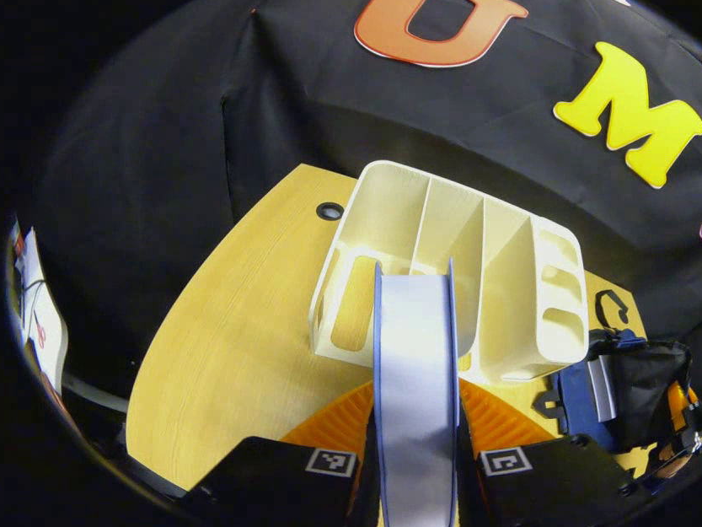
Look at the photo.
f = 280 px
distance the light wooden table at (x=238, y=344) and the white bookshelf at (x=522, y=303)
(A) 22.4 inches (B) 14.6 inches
B
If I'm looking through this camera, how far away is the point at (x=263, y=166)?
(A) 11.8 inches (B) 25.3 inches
B
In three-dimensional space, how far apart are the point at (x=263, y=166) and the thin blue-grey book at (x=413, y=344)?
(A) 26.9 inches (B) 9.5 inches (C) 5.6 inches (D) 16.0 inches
A
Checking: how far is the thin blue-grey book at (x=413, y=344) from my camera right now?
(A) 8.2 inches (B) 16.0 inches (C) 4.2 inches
C
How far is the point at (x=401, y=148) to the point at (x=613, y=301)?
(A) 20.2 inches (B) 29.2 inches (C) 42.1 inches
B
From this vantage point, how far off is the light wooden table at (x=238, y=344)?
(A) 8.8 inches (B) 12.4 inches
B
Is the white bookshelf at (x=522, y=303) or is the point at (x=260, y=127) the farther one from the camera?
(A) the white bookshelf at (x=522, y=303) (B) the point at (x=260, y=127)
B
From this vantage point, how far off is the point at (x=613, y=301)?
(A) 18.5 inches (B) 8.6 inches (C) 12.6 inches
A
